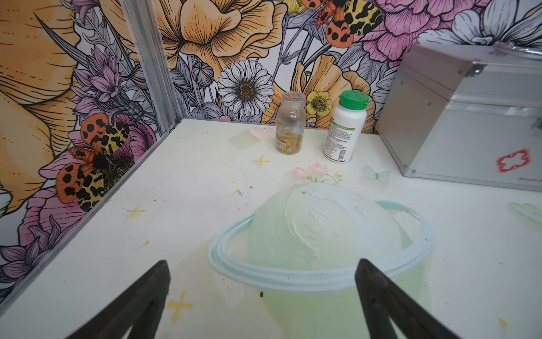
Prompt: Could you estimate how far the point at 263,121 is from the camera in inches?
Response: 18.8

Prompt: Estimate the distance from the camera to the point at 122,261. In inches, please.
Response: 8.1

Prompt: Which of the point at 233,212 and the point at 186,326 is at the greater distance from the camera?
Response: point at 233,212

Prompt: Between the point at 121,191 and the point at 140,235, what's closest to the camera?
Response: point at 140,235

